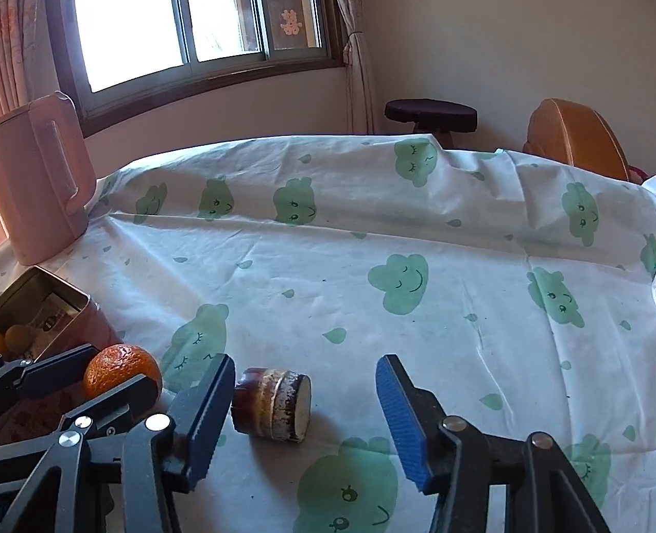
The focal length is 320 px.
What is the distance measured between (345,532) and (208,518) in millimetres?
62

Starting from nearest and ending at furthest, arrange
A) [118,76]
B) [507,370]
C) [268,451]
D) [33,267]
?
[268,451] < [507,370] < [33,267] < [118,76]

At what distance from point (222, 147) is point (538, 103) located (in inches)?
89.04

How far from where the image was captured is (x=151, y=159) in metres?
0.373

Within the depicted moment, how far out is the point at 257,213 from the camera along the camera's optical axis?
1.010 ft

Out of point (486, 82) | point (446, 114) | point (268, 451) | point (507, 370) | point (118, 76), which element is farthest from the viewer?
point (486, 82)

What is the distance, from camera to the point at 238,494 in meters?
0.113

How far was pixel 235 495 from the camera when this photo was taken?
113 millimetres

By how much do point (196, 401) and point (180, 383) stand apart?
9.5cm

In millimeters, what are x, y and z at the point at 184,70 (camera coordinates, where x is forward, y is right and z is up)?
(1093, -611, 876)

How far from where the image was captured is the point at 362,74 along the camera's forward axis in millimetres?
1904

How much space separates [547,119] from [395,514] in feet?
5.159

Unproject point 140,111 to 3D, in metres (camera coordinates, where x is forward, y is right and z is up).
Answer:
(0.957, -0.706, 0.612)

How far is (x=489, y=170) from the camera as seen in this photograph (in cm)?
26.5

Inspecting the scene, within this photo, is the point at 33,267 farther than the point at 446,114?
No

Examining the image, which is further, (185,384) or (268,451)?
(185,384)

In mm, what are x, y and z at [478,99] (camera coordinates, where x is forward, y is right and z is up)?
(1841, 1091, 1191)

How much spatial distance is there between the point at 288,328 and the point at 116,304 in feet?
0.509

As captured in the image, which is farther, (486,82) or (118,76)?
(486,82)

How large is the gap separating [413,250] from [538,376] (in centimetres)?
14.2

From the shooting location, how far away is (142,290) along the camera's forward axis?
0.233 m

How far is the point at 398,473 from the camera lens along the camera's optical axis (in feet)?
0.392

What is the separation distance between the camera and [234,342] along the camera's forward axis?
18.5 centimetres
